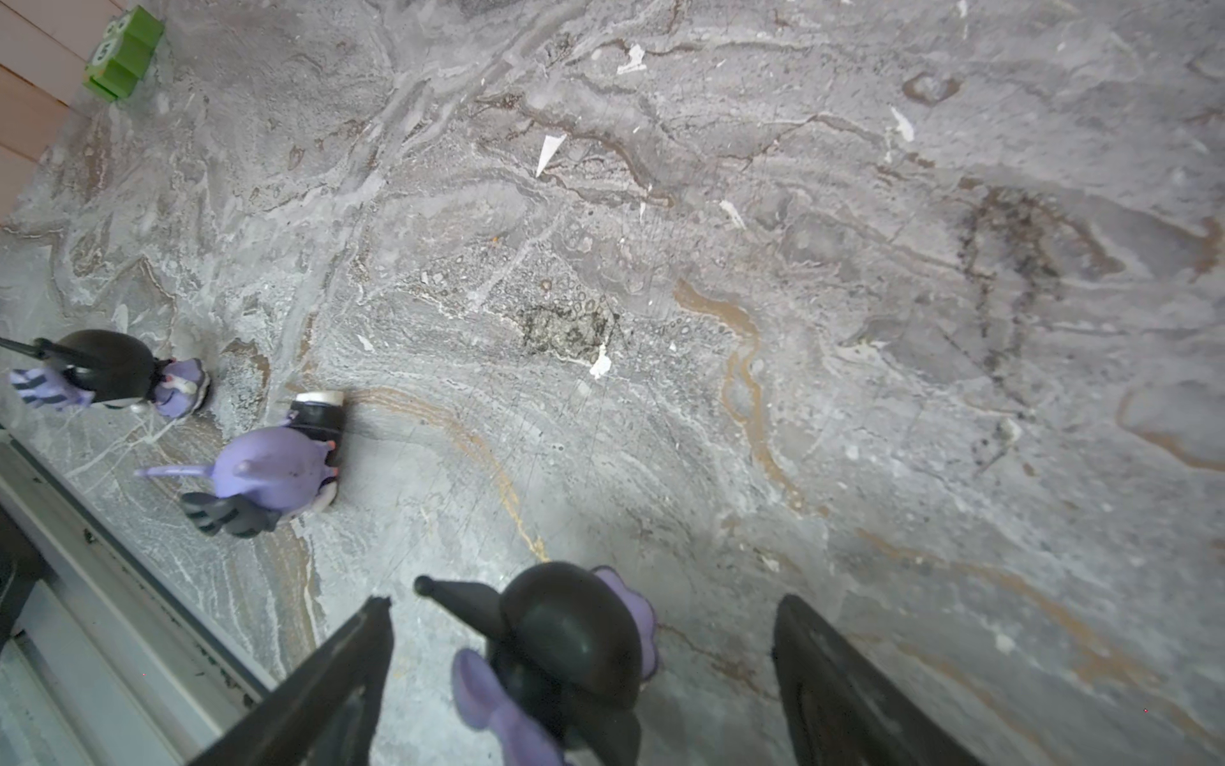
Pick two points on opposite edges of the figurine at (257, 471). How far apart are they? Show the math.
Real size ≈ 3.1 cm
Edge pixels: (240, 436), (280, 519)
Size in pixels = √((280 - 240)² + (519 - 436)²) = 92 px
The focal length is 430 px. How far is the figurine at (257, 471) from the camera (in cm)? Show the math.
Distance = focal length · real size / size in pixels = 430 · 3.1 / 92 = 14.5 cm
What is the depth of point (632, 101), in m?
0.178
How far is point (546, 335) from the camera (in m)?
0.162
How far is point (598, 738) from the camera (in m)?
0.086
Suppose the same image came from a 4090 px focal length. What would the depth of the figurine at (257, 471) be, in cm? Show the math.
Distance = focal length · real size / size in pixels = 4090 · 3.1 / 92 = 137.8 cm
